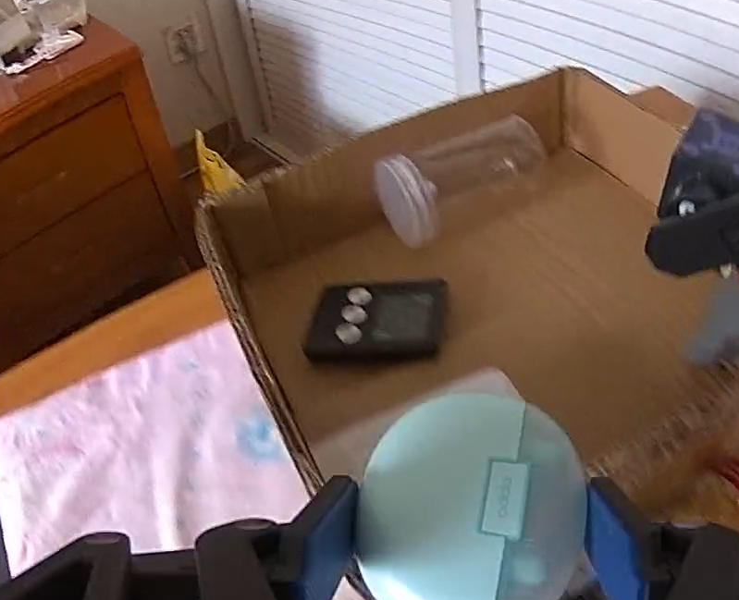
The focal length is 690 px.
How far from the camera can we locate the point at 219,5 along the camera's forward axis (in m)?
1.399

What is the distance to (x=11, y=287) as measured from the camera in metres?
1.037

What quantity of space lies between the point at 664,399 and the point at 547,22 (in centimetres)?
55.1

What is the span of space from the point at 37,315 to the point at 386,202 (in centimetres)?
91.6

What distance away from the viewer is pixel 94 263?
3.681 ft

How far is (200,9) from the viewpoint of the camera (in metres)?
1.401

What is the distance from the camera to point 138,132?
105.6 cm

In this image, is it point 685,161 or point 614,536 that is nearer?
point 614,536

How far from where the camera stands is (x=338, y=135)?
1.351 metres

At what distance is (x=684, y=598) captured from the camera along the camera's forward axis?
0.072 m

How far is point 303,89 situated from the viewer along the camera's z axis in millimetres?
1365

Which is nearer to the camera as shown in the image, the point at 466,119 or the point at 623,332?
the point at 623,332

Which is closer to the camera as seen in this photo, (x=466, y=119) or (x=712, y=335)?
(x=712, y=335)

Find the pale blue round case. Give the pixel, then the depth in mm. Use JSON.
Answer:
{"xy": [471, 522], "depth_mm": 131}

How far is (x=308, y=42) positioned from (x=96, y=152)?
0.458 meters

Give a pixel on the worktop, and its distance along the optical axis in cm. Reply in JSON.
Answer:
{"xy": [129, 420], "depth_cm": 35.9}

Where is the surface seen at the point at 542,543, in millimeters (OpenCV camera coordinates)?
(34, 49, 129)

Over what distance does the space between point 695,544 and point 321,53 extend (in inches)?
49.27

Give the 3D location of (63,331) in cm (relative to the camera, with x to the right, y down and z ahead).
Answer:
(-54.9, 5.0, 114.2)
